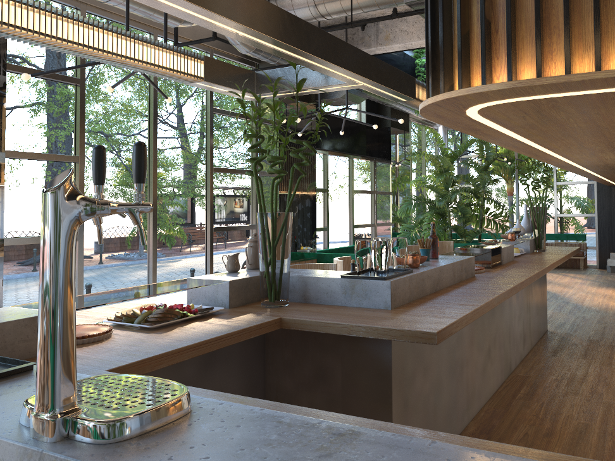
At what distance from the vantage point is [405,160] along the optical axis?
1233 cm

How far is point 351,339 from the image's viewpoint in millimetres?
3120

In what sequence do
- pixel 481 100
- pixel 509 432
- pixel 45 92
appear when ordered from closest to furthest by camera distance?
pixel 481 100, pixel 509 432, pixel 45 92

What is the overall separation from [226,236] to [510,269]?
447 cm

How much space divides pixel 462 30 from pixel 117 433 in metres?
1.85

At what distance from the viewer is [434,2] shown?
7.68ft

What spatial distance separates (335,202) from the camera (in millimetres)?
10621

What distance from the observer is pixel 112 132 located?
648cm

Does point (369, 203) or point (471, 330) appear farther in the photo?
point (369, 203)

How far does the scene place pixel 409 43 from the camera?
794cm

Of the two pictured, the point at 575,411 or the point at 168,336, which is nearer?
the point at 168,336

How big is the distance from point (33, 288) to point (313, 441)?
550 centimetres

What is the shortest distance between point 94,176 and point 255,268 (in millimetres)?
2505

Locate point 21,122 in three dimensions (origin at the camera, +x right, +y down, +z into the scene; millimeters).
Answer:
(-2723, -1047, 5629)

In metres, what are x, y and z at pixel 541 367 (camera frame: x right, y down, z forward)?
(2.30, 1.34, 5.43)

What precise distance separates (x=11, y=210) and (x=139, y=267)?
5.34 ft

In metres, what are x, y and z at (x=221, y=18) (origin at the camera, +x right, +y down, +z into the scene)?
(-0.32, -0.80, 2.10)

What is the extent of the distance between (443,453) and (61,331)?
0.68 meters

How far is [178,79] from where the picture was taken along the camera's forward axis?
124 inches

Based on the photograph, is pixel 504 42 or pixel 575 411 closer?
pixel 504 42

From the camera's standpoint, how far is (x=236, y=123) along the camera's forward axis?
822 cm

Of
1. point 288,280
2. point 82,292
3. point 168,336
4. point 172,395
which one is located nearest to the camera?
point 172,395

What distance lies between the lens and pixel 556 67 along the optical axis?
196cm
